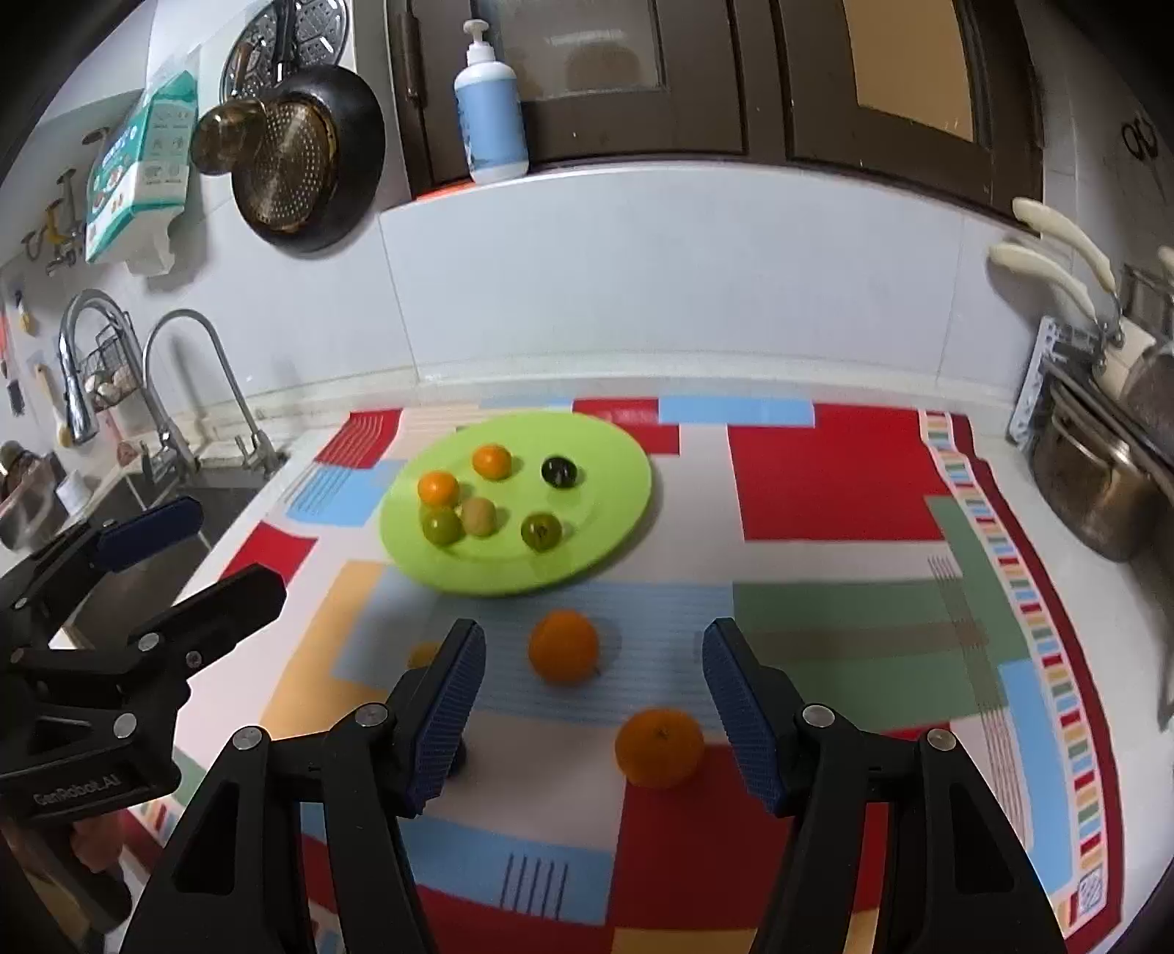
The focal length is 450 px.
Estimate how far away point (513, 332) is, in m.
0.435
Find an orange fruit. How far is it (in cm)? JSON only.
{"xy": [658, 743], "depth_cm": 17.7}
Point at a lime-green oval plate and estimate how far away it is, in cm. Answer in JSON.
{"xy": [609, 494], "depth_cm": 34.2}
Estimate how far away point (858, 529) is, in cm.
30.2
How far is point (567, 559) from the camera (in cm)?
29.0
